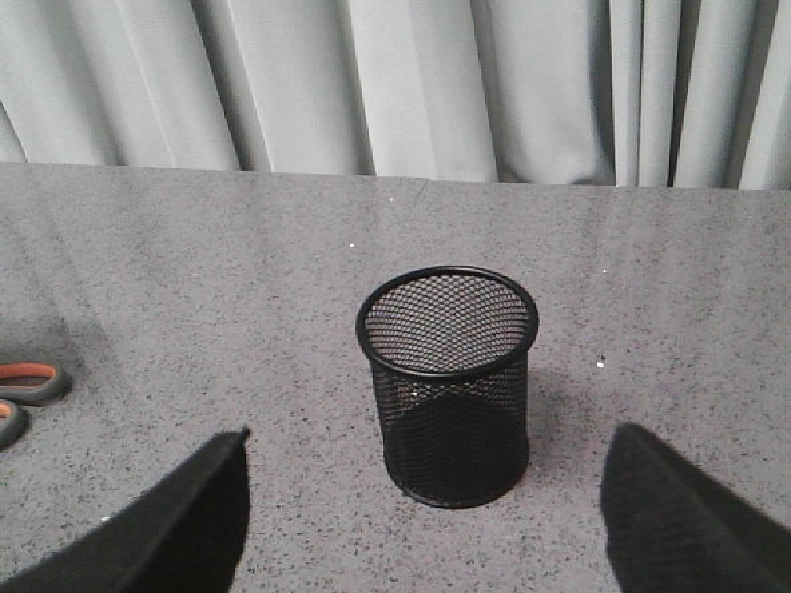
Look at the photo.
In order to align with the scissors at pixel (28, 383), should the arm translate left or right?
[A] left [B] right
[A] left
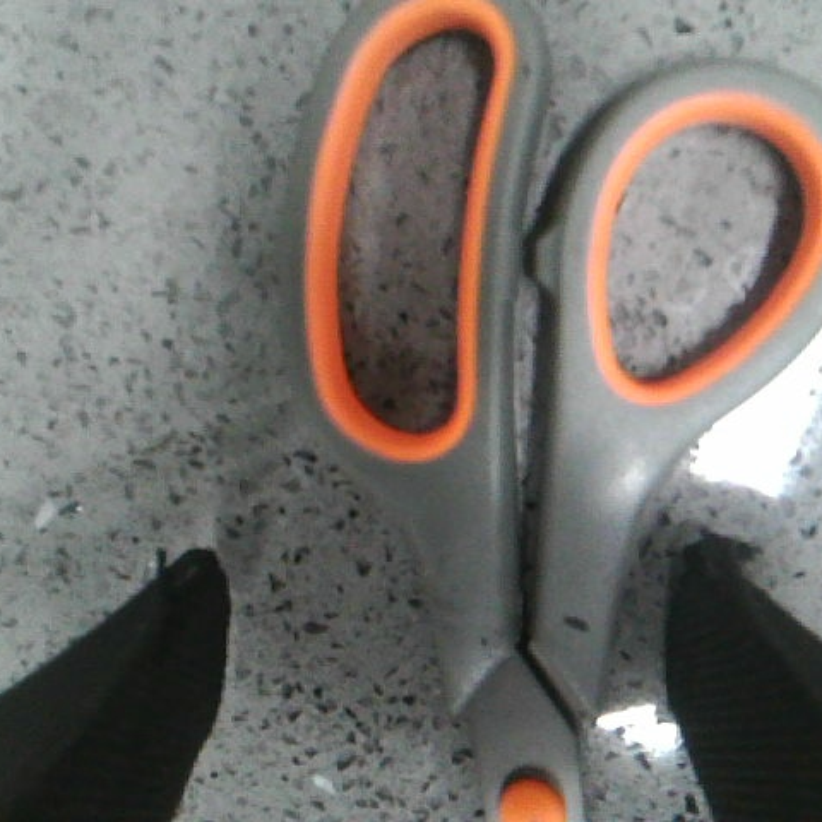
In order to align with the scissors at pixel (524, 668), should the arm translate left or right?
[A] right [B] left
[A] right
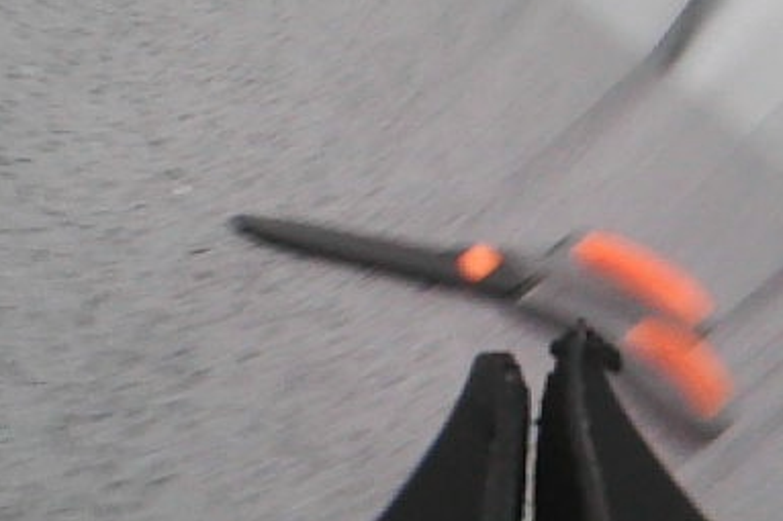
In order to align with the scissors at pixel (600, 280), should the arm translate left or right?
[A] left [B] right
[B] right
